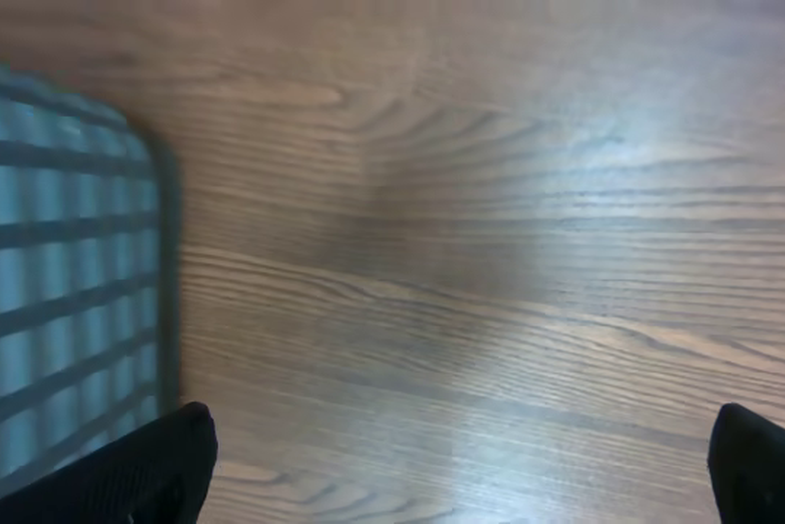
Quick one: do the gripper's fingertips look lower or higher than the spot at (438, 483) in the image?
Higher

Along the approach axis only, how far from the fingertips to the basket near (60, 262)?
Around 0.128 meters

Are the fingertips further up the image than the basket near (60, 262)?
No

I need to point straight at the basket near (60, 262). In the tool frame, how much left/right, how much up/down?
Left 0.186 meters, down 0.025 meters

